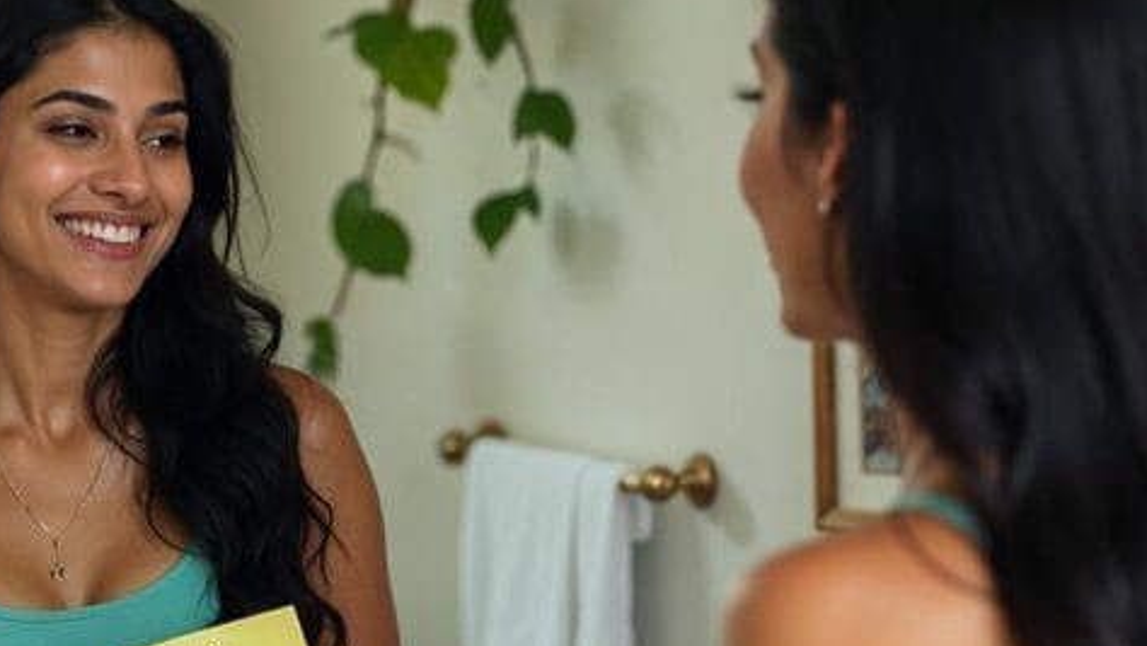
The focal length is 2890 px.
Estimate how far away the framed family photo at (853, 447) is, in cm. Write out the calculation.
Edge pixels: (850, 344), (853, 518)
Actual size ≈ 11.6 cm
Size in pixels = √((853 - 850)² + (518 - 344)²) = 174 px
Distance from the camera = focal length · actual size / size in pixels = 2890 · 11.6 / 174 = 192.7 cm
